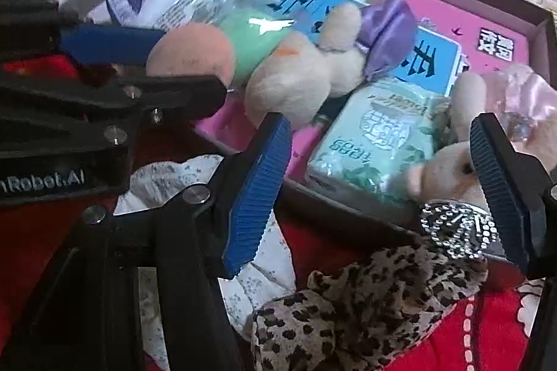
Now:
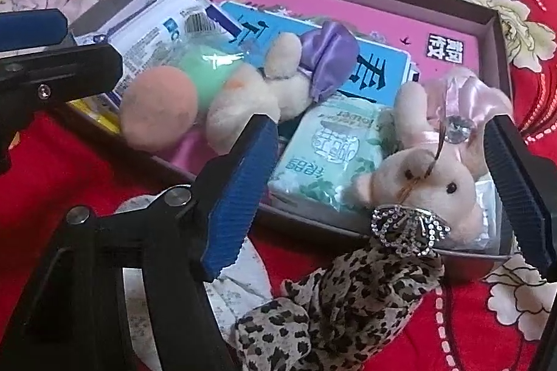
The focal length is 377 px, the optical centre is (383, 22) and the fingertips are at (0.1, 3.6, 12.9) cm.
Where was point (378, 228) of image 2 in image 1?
[429, 225]
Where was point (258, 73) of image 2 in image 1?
[311, 42]
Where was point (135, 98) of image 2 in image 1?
[169, 55]
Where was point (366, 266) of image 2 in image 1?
[413, 264]
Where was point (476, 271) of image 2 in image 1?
[509, 278]
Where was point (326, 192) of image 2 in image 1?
[371, 179]
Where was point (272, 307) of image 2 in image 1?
[297, 300]
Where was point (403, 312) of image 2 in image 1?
[437, 316]
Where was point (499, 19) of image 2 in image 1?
[552, 21]
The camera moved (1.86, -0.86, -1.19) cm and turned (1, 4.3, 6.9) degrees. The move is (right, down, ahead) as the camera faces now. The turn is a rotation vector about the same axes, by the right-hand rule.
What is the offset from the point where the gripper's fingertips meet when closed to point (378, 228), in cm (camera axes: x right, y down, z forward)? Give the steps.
Match in image 1: (429, 225)
Lens distortion: too large to triangulate
Depth by eye ≈ 13.4 cm
Right of the camera ≈ -0.2 cm
Down from the camera ≈ 8.2 cm
Offset = (right, down, depth) - fingertips = (-0.2, 8.2, 13.4) - (0.1, 3.6, 12.9) = (-0.3, 4.6, 0.5) cm
Is that point where the fingertips would close? no
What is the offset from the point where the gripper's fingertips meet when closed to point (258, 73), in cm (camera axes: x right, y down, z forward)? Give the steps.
Match in image 1: (311, 42)
Lens distortion: too large to triangulate
Depth by eye ≈ 17.8 cm
Right of the camera ≈ -6.2 cm
Down from the camera ≈ 2.5 cm
Offset = (right, down, depth) - fingertips = (-6.2, 2.5, 17.8) - (0.1, 3.6, 12.9) = (-6.3, -1.1, 4.9) cm
Is that point where the fingertips would close? no
